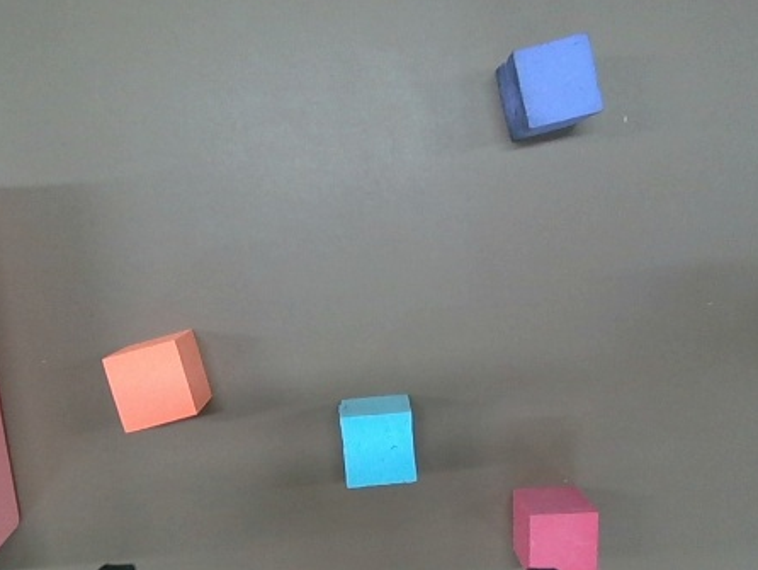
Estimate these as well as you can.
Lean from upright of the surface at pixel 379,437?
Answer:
89°
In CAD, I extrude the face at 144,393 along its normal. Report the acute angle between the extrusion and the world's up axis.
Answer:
2°
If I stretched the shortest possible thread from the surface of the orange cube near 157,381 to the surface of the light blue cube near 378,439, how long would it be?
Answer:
11cm
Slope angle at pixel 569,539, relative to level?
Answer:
2°
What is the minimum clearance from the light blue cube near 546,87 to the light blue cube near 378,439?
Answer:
23cm
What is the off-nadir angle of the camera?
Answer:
5°
